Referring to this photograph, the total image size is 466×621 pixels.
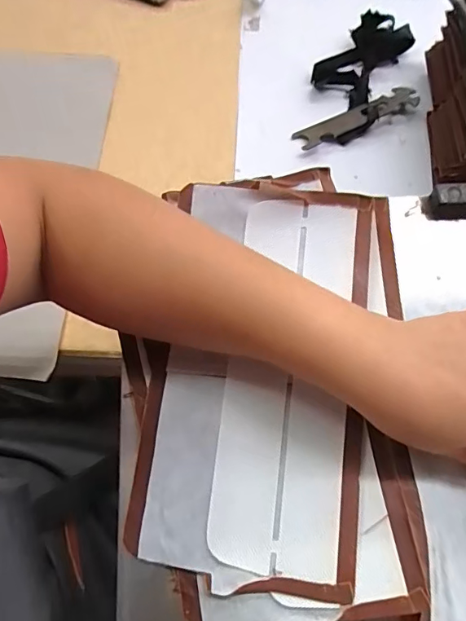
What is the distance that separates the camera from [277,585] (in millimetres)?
245

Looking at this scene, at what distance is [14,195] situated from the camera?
0.245 metres

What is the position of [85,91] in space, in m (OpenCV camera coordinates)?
(-0.168, -0.249, 0.538)

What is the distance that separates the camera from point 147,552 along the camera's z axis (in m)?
0.258

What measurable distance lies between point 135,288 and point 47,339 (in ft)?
0.705

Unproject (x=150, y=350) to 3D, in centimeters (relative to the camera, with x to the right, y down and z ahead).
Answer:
(-5.0, 2.4, 28.5)

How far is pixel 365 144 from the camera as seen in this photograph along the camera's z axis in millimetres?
492

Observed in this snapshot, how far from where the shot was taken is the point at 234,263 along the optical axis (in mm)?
240

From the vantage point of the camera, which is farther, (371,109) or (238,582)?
(371,109)

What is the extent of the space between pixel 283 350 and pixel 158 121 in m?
0.385

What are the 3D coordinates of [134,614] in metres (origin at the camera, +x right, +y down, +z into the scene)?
(-0.052, 0.161, 0.250)

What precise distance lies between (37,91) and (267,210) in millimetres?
397

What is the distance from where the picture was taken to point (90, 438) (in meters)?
0.457

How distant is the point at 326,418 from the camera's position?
26.9 centimetres

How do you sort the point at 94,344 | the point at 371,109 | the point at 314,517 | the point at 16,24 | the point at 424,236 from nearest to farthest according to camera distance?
1. the point at 314,517
2. the point at 424,236
3. the point at 94,344
4. the point at 371,109
5. the point at 16,24

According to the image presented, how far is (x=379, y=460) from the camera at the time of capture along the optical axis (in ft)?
0.859

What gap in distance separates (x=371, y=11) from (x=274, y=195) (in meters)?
0.340

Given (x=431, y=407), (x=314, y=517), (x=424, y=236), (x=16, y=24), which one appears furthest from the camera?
(x=16, y=24)

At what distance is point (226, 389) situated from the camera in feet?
0.913

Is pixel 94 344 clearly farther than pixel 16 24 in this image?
No

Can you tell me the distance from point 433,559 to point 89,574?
0.284m

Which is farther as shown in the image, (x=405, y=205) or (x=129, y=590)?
(x=405, y=205)

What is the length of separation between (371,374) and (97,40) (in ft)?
1.784
